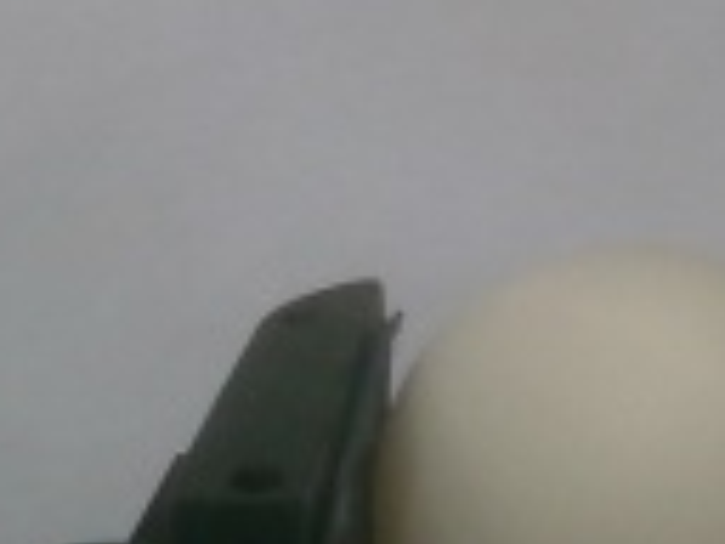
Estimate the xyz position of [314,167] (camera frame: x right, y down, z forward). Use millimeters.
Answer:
(-7, -18, 212)

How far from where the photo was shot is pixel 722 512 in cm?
6.8

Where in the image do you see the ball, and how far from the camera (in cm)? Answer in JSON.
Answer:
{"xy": [637, 501], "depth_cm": 6.8}

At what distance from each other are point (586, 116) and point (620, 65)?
1.8cm

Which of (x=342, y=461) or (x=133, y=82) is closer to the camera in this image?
(x=342, y=461)

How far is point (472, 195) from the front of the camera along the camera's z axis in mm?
212

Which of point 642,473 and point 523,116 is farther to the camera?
point 523,116

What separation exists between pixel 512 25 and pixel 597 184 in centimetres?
4.3

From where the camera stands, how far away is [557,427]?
0.070 metres

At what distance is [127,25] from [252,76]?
0.98 inches

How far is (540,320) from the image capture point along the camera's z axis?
0.076m

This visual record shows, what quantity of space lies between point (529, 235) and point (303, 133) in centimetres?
4.3

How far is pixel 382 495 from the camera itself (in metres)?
0.083

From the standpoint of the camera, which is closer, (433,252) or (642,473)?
(642,473)

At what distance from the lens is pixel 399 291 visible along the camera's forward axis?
0.646ft

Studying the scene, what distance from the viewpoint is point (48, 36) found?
22.4cm

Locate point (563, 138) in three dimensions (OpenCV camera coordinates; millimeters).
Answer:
(37, -24, 224)

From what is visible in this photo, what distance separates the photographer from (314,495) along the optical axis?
7.0 cm
